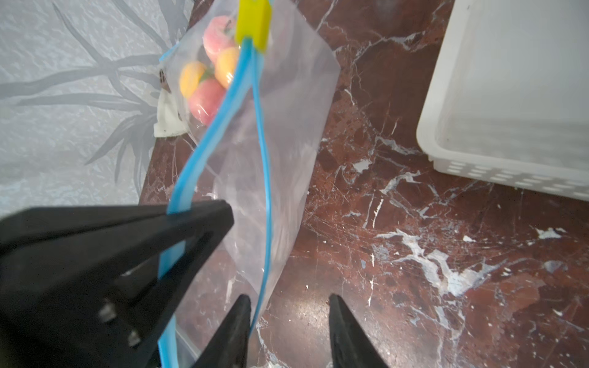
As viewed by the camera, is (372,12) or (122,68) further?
(122,68)

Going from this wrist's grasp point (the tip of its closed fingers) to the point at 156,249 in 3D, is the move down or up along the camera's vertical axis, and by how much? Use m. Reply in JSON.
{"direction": "up", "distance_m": 0.027}

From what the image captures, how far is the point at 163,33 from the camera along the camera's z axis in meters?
0.56

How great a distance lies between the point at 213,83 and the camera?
1.135 ft

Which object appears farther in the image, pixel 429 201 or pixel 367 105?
pixel 367 105

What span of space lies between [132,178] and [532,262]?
0.76m

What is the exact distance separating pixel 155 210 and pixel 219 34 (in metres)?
0.36

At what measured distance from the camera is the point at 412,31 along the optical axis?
245 millimetres

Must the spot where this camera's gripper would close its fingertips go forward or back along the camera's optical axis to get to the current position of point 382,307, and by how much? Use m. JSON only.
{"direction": "forward", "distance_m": 0.122}

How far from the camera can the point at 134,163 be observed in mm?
575

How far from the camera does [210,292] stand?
35.3 centimetres

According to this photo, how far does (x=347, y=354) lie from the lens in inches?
2.70

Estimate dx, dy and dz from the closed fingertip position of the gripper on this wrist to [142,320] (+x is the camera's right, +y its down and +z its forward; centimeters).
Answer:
(-6.6, 0.6, -0.3)

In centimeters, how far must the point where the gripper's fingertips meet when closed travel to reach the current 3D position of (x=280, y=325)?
21.8

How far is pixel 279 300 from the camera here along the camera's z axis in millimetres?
282

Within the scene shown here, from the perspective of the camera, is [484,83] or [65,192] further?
[65,192]

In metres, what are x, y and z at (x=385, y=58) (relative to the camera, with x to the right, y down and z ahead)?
(0.122, -0.148, 0.257)

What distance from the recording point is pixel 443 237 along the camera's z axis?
19.9 centimetres

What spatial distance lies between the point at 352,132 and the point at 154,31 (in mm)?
608

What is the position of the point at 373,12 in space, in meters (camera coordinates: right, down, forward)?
(0.116, -0.216, 0.276)

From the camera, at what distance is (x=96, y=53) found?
471mm

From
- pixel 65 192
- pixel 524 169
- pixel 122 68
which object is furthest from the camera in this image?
pixel 122 68

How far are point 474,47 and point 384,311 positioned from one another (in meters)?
0.27

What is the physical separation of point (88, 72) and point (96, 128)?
4.60 inches

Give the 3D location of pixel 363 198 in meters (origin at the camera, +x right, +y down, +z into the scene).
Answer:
(0.090, 0.015, 0.245)

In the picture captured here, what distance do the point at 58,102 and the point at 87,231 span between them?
1.926ft

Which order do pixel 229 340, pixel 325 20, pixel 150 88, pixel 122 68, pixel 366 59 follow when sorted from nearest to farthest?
pixel 229 340, pixel 366 59, pixel 325 20, pixel 122 68, pixel 150 88
